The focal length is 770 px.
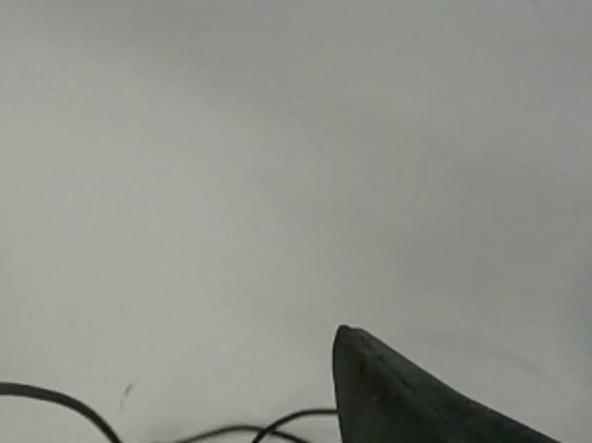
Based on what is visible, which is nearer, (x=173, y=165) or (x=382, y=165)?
(x=382, y=165)

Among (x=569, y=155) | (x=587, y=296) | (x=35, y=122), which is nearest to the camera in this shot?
(x=587, y=296)

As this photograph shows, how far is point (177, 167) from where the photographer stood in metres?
0.385

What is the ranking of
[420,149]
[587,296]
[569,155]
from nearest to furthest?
[587,296]
[569,155]
[420,149]

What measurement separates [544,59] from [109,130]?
21.8 cm

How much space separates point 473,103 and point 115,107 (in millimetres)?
190

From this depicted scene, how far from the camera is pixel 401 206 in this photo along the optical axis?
1.097 ft

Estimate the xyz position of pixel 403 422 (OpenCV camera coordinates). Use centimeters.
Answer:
(1.4, 2.8, 10.7)

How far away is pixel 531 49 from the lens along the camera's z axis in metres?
0.343

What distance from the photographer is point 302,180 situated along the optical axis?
0.356m

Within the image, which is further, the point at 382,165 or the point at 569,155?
the point at 382,165

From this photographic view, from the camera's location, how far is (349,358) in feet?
0.466

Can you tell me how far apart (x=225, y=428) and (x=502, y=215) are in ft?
0.467

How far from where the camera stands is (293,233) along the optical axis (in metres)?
0.347

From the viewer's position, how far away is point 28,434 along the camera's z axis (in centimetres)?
35.3

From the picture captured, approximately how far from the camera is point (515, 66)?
342mm

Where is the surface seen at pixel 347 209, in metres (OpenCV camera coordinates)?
(0.021, -0.005, 0.342)

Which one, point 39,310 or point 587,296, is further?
point 39,310

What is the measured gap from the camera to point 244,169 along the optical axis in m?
0.370

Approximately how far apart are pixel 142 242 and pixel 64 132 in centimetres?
9.6

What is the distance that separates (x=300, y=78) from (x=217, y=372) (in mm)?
148

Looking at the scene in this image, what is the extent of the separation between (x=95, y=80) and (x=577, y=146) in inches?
10.09

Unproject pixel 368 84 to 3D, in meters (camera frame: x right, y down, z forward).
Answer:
(0.032, -0.063, 0.364)
